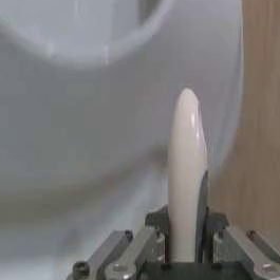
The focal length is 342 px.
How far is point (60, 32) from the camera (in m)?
0.273
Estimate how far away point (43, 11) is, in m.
0.266
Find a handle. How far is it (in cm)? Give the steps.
Location: (187, 154)
Edges: (168, 175), (207, 175)
Span in the image = 207 - 168 = 39 px
Real span ≈ 2.1 cm
Distance = focal length × real span / span in the image = 342 × 2.1 / 39 = 18.4 cm
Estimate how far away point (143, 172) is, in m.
0.289
